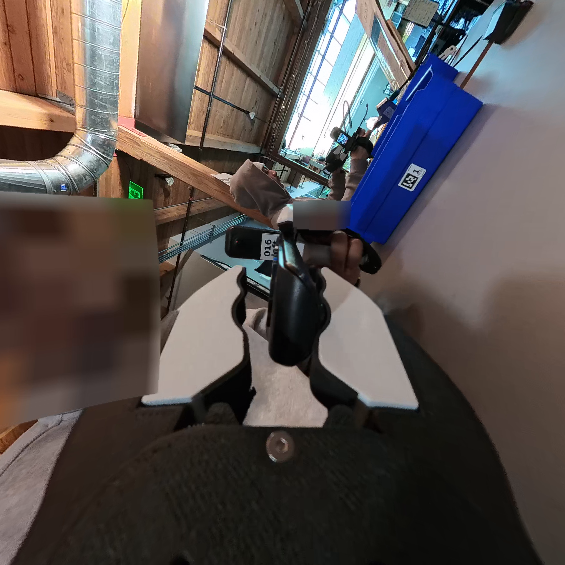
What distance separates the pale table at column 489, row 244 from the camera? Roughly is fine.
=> 0.20 metres.
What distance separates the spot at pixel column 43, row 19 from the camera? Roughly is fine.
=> 1.78 metres.
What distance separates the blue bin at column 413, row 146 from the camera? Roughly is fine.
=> 0.42 metres.
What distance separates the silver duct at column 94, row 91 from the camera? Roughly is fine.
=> 1.65 metres.
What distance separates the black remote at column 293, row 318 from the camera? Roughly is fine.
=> 0.10 metres.
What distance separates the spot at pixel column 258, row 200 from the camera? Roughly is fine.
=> 1.24 metres.
